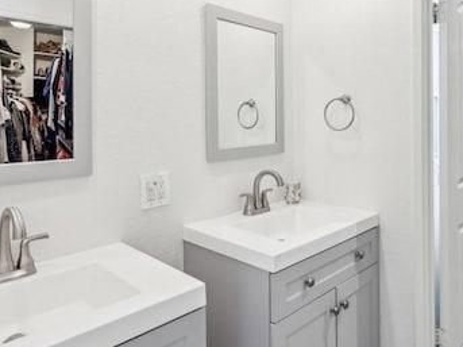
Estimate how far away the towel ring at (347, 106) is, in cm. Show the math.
Edges: (342, 94), (341, 131)
Real size ≈ 18.0 cm
Apparent size = √((342 − 341)² + (131 − 94)²) = 37 px
Focal length ≈ 390 px
Depth = focal length × real size ÷ apparent size = 390 × 18.0 ÷ 37 = 189.7 cm
